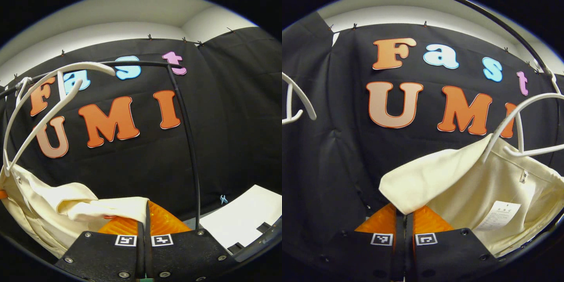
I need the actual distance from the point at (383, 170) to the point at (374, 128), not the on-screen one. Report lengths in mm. 347 mm
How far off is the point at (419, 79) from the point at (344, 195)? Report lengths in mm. 1032 mm
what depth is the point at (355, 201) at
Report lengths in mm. 805 mm
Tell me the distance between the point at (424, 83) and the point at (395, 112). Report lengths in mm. 267 mm
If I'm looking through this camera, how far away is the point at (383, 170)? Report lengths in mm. 839 mm
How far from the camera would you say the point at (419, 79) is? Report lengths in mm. 660 mm
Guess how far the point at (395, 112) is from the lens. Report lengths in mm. 706 mm
